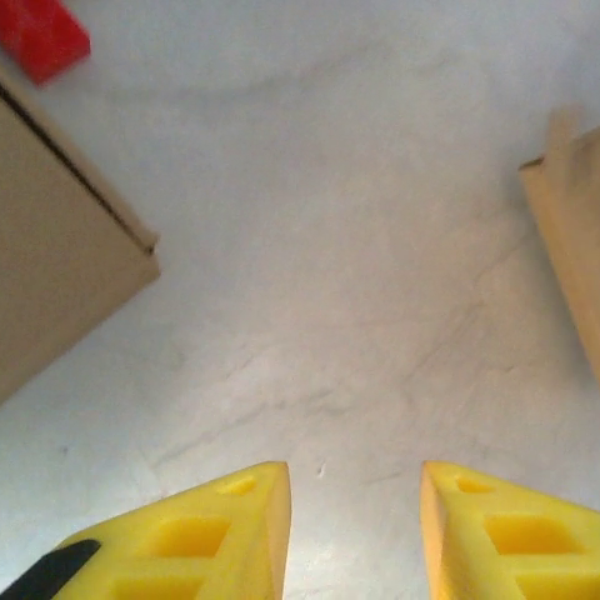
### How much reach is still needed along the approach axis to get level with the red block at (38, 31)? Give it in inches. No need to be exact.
7

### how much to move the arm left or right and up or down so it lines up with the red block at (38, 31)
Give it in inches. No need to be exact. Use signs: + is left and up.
5, 3

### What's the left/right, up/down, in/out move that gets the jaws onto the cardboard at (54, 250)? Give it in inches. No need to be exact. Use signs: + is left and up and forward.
5, 0, 5

